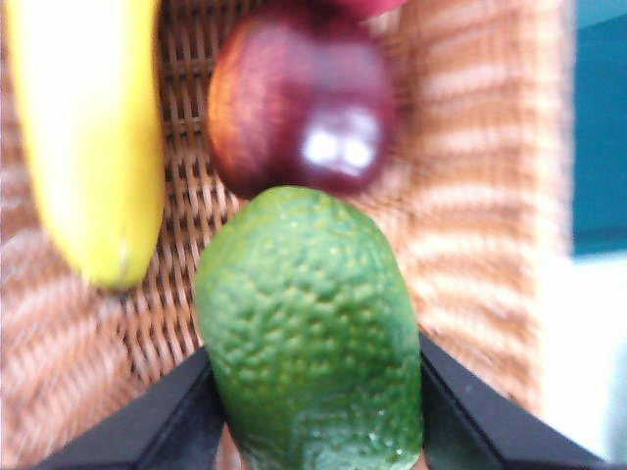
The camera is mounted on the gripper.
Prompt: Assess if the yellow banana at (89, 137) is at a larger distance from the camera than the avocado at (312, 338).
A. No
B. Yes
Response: B

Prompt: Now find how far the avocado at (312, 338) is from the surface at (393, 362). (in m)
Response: 0.019 m.

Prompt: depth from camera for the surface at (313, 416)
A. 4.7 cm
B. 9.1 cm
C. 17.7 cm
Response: B

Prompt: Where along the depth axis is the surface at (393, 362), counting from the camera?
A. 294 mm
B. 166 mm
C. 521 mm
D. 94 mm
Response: D

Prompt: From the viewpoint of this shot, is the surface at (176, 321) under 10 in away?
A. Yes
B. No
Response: A

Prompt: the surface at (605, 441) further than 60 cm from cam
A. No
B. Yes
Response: A

